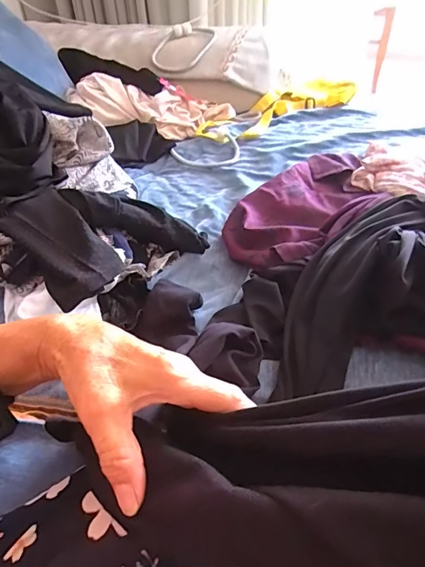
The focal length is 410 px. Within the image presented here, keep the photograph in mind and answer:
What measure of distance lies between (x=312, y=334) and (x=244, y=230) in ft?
0.692

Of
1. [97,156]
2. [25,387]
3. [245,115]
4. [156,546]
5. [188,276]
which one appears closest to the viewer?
[156,546]

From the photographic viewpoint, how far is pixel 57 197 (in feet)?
1.781

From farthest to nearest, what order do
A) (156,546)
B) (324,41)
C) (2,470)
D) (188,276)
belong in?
1. (324,41)
2. (188,276)
3. (2,470)
4. (156,546)

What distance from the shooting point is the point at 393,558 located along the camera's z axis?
14.3 cm

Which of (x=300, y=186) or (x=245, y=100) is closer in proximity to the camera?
(x=300, y=186)

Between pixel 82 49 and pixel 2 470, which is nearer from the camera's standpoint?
pixel 2 470

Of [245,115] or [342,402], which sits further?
[245,115]

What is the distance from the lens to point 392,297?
1.302ft

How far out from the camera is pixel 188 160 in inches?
32.64

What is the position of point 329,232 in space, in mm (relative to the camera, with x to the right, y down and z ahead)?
(152, -66, 531)

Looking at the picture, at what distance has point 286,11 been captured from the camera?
4.936ft

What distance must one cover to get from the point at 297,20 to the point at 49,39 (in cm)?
102.2

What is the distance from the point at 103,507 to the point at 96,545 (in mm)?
21

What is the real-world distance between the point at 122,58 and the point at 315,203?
2.302 feet

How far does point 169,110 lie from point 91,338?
0.773 m

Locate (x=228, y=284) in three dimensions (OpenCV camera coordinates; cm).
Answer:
(2.2, 0.1, 55.7)

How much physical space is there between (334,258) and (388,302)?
93 millimetres

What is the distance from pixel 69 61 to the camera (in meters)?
1.013

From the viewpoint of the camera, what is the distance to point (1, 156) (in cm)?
55.0

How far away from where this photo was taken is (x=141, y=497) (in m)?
0.227

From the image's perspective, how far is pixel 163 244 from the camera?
57.5cm

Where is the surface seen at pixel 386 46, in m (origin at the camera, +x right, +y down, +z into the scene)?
(0.940, -1.282, 2.211)
